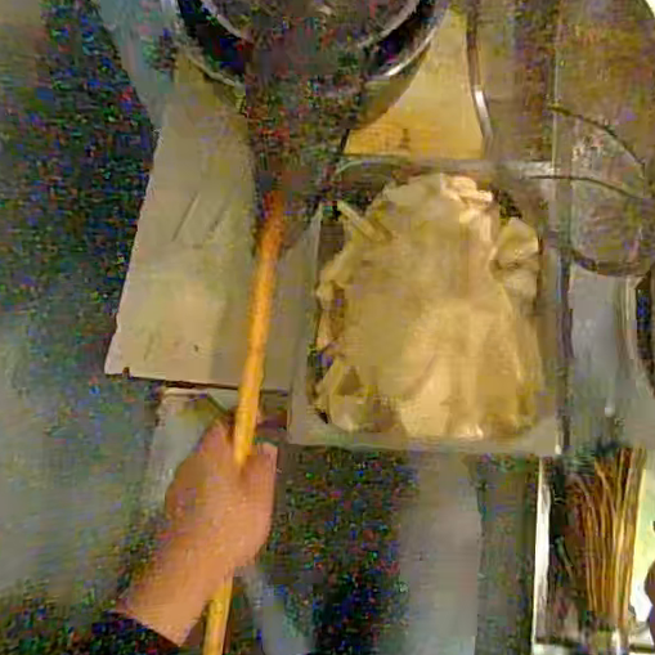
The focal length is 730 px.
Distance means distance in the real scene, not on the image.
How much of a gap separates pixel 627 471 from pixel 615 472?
0.037 ft

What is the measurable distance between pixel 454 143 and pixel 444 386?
370mm

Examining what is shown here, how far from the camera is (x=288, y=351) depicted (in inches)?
30.51

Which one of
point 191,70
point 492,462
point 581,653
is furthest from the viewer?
point 191,70

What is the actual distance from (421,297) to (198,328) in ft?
0.984

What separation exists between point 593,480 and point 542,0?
547mm

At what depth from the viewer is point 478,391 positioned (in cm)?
74.8

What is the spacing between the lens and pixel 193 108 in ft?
3.080

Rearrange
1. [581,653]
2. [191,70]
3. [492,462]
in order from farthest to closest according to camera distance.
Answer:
[191,70], [492,462], [581,653]

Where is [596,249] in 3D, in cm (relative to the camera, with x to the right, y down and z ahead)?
(29.6, -8.4, 78.2)

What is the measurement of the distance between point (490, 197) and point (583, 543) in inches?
15.57

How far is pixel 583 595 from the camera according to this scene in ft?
2.167

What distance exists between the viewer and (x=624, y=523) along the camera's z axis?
26.01 inches

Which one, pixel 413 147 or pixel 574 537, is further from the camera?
pixel 413 147

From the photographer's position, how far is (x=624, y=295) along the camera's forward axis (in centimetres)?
79.0

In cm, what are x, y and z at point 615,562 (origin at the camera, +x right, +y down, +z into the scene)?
(27.2, 22.2, 65.2)

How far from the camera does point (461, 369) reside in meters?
0.749

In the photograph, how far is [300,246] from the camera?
0.790 m

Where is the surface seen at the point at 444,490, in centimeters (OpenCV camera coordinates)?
(12.4, 17.2, 74.7)

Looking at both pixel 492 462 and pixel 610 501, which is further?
pixel 492 462

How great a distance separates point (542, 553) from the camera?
69.6cm

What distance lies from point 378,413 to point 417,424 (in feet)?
0.137
